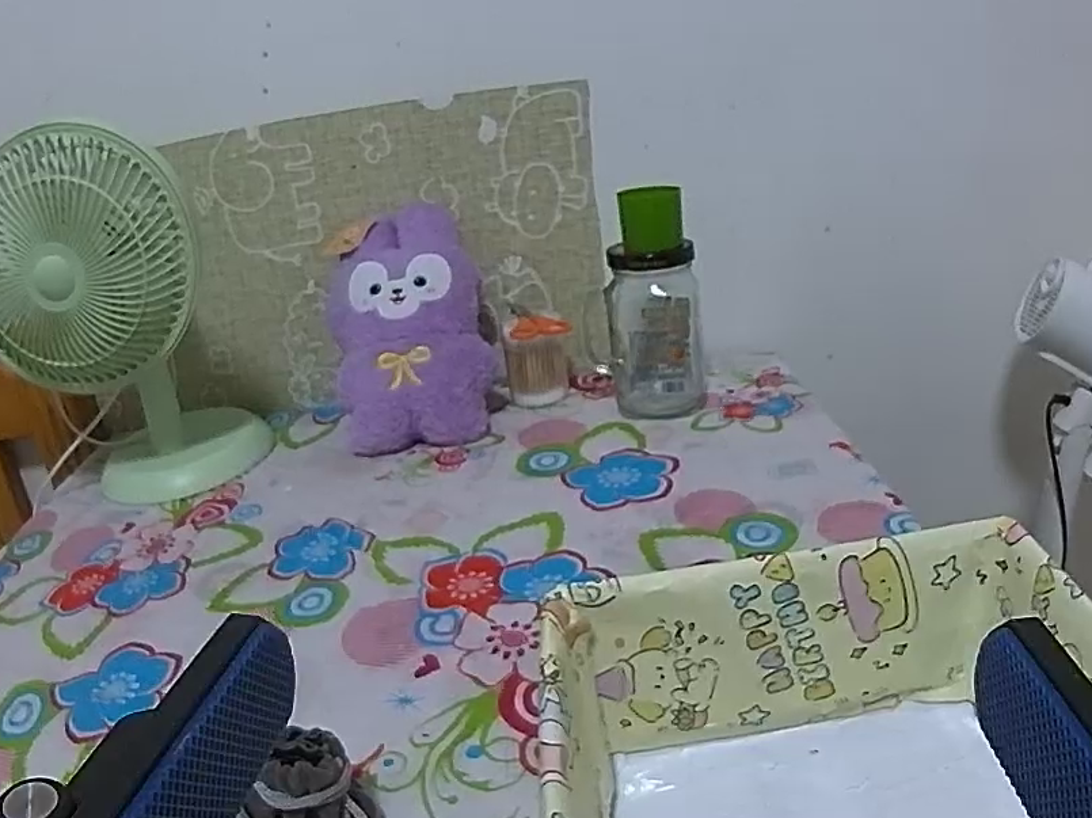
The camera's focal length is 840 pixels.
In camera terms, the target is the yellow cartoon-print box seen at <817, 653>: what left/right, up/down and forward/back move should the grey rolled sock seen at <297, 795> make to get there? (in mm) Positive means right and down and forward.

[205, -50, 46]

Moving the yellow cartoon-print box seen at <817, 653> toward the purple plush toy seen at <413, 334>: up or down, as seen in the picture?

up

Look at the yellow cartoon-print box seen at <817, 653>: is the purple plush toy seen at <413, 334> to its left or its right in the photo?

left

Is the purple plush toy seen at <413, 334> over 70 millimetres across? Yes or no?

Yes.

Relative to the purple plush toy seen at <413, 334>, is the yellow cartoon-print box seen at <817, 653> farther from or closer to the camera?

closer

